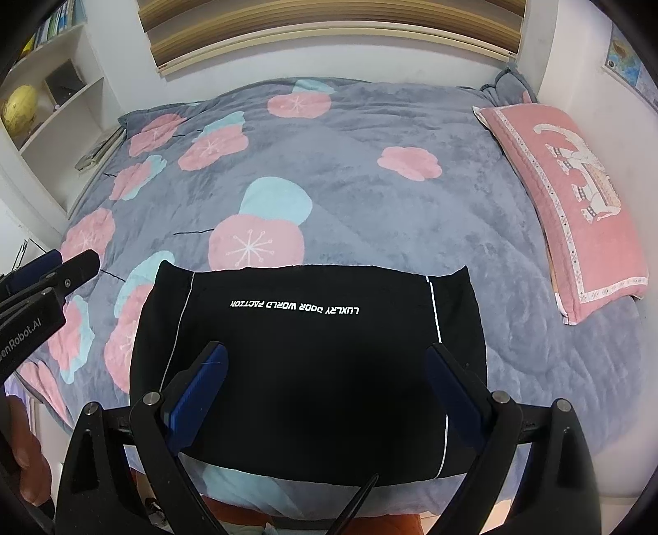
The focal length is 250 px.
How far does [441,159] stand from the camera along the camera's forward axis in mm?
521

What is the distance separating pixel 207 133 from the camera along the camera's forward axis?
645 mm

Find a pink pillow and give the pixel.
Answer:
(576,206)

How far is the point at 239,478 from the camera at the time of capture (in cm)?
25.7

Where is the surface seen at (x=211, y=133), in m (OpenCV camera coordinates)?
(-0.351, -0.436, 0.640)

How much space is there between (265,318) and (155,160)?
28.99 inches

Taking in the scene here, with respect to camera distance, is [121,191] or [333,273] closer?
[333,273]

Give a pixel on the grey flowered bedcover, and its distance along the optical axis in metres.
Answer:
[370,198], 0.477 metres

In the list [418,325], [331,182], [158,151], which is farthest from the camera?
[158,151]

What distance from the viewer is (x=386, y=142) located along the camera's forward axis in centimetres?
56.1

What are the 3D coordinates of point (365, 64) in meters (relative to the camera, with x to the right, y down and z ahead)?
(0.137, -0.718, 0.638)

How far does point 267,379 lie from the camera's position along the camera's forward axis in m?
0.270

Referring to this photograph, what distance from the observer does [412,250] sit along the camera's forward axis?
0.420m

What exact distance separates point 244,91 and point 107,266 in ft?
2.368

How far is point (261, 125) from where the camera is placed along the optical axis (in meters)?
0.627

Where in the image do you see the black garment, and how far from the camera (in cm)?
[304,371], 27.1 cm

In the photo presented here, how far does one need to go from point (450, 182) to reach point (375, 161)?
17.5 centimetres

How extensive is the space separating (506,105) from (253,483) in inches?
45.23

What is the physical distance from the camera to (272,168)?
53.8 cm

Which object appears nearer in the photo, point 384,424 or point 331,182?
point 384,424
